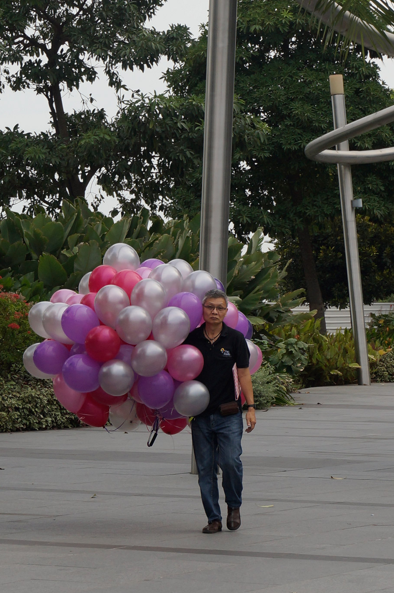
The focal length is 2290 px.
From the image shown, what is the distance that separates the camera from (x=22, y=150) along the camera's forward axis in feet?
188

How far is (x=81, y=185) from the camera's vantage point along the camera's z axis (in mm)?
60213

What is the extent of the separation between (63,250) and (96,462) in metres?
16.5

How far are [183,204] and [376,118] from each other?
21093 millimetres

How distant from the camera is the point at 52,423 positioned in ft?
110

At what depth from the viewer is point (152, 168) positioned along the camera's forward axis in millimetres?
59693

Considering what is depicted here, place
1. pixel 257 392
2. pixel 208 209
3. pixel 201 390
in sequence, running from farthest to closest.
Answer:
pixel 257 392 → pixel 208 209 → pixel 201 390

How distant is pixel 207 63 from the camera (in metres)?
22.9

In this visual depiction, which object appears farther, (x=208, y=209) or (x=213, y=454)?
(x=208, y=209)

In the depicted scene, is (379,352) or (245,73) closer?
(379,352)

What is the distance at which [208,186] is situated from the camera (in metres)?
22.9

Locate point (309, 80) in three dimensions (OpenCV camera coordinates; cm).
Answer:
(337, -650, 6881)

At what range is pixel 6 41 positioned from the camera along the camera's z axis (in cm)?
5854

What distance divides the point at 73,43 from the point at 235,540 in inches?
1747

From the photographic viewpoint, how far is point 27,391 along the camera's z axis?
33.2m

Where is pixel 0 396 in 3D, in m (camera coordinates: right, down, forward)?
(-2.82, 1.43, 32.81)

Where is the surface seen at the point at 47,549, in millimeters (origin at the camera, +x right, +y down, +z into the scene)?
(-966, 1629, 14762)

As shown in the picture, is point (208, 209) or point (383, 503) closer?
point (383, 503)

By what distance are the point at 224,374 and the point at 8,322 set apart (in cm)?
1835

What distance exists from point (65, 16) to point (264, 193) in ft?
46.6

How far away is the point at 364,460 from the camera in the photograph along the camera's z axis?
25.0 meters

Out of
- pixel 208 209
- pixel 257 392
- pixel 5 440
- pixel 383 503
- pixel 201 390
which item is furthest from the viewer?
pixel 257 392

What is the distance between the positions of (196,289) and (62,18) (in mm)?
43488
